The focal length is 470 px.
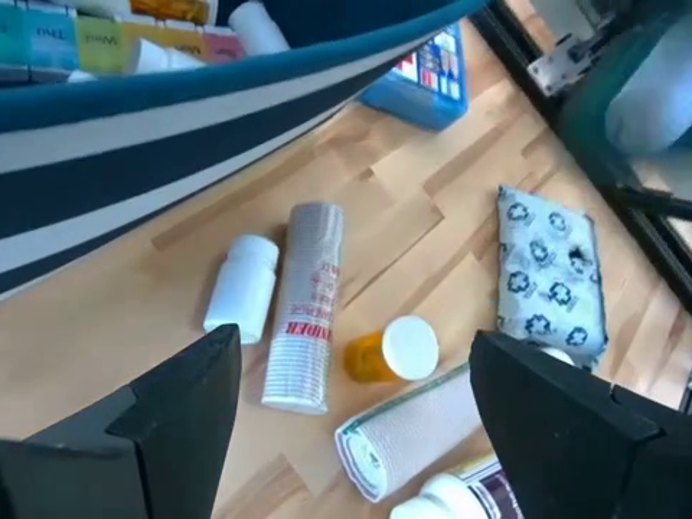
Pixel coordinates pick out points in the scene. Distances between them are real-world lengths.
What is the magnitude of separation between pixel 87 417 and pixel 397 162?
449 millimetres

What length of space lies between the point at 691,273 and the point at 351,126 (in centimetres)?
54.6

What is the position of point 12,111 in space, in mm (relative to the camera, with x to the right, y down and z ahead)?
(-56, -25, 75)

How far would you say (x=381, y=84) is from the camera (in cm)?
46.3

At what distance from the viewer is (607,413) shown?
0.222ft

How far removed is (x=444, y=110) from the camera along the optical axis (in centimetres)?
49.9

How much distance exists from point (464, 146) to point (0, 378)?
0.491 metres

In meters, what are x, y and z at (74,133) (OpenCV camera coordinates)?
(-0.056, -0.026, 0.093)

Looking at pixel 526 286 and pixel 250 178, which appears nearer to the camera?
pixel 250 178

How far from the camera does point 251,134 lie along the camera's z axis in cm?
18.0

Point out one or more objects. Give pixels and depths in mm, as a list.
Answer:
- white bottle [241,283]: 326 mm
- orange bottle [395,346]: 329 mm
- silver tube [306,304]: 334 mm

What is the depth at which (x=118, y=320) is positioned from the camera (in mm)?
302

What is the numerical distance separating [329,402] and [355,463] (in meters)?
0.047

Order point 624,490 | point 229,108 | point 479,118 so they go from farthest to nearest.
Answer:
point 479,118 > point 229,108 > point 624,490

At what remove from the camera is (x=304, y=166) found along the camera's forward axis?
1.386 feet

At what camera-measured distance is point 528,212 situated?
50.9 cm

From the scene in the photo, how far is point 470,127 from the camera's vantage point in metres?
0.567

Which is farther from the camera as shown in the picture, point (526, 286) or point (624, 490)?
point (526, 286)
